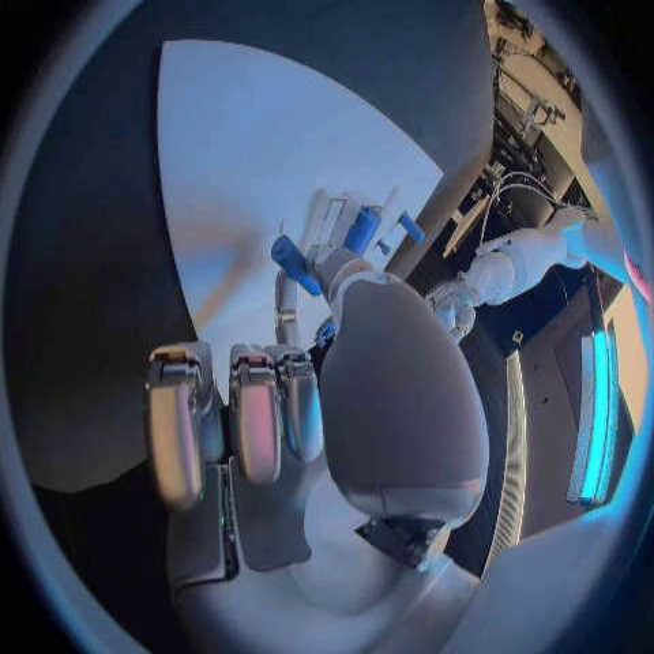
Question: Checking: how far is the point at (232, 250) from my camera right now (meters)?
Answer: Roughly 0.120 m

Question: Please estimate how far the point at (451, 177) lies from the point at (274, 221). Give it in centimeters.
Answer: Roughly 40.0 cm

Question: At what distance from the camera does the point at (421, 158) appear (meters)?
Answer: Roughly 0.180 m

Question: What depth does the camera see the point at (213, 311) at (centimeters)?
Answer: Roughly 14.4 cm

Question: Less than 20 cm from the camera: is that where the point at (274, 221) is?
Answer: Yes

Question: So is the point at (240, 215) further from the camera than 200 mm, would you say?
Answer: No

